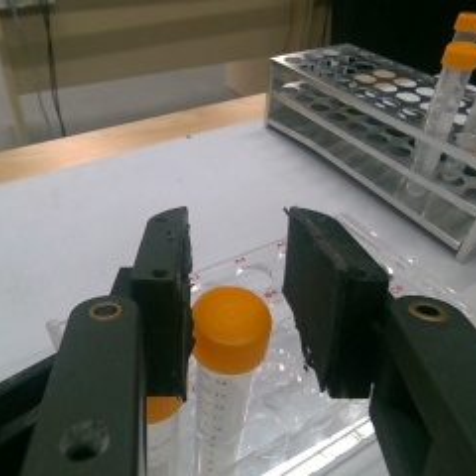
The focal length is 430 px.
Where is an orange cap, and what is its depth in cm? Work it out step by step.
Pixel: (231, 312)
Edge pixels: (232, 286), (232, 373)
Size in the image = 373 − 286 = 87 px
Real size ≈ 1.9 cm
Distance = focal length × real size / size in the image = 430 × 1.9 / 87 = 9.4 cm
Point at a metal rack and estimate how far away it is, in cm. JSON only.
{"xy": [348, 98], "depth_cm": 34.5}
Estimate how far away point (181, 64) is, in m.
1.597
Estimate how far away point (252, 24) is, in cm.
161.4
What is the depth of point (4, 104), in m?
2.283
